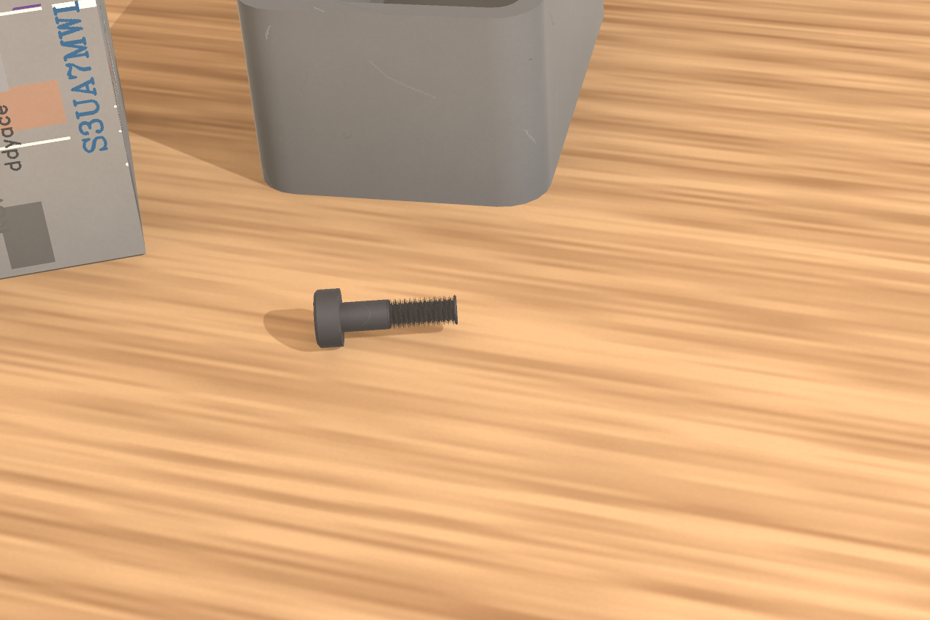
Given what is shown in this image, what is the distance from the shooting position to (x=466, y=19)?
0.352m

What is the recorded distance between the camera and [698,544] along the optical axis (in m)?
0.289

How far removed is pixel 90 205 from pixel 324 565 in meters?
0.109

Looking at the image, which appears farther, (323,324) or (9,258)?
(9,258)

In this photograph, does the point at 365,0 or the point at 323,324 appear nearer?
the point at 323,324

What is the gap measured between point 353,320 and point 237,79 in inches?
4.67

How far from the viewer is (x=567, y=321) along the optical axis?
13.47 inches

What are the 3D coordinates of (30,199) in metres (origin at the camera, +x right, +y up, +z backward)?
(-0.089, 0.023, -0.356)

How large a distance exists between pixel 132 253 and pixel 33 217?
22mm

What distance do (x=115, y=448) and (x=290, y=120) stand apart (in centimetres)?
9.1

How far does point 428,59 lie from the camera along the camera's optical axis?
359mm

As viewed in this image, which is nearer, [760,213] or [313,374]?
[313,374]

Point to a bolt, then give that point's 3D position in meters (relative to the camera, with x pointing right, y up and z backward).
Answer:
[373,315], at (-0.018, -0.001, -0.335)

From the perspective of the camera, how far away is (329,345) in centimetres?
33.5

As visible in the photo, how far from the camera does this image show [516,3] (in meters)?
0.356

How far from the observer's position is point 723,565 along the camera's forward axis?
28.5cm

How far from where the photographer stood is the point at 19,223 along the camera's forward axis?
35.8cm

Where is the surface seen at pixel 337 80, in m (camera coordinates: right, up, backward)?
(-0.027, 0.048, -0.367)
